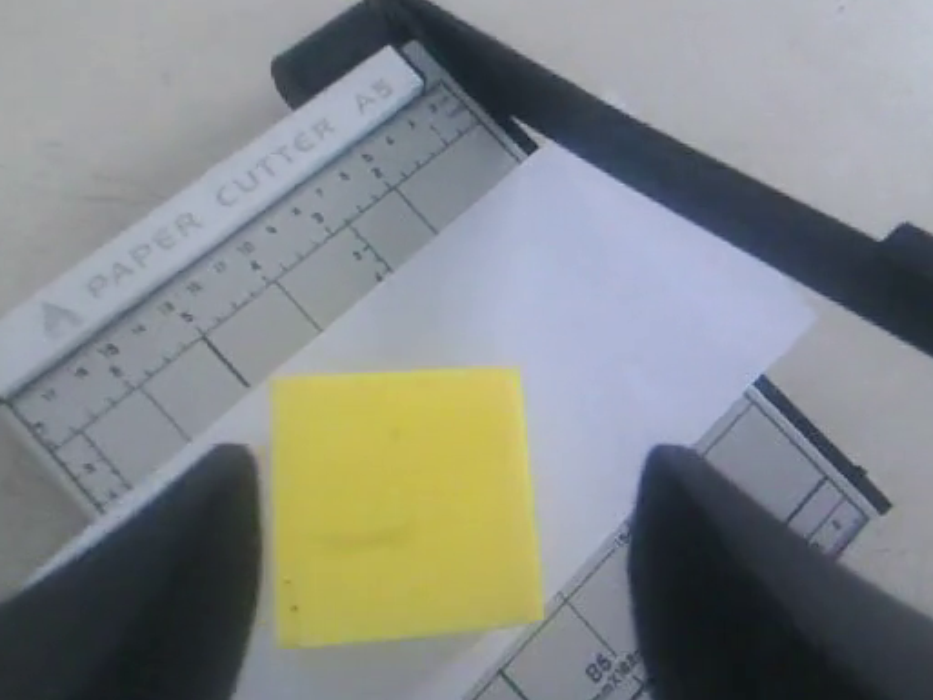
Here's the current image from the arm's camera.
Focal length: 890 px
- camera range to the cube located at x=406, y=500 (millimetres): 209
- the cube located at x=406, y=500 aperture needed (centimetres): 6.1
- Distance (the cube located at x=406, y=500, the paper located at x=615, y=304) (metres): 0.112
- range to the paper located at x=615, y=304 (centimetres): 28.9
